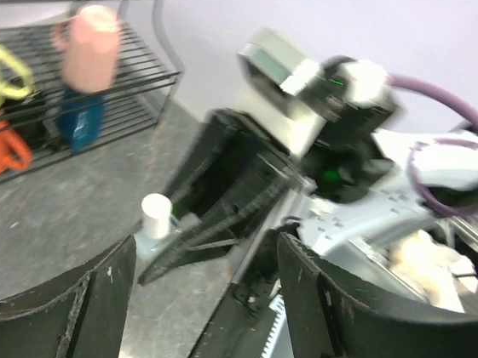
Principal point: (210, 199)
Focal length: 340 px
> How is the small bottle positioned relative to the camera? Give its x, y, z in mm, where the axes are x right, y down, z forward.
(-30, 19, 204)
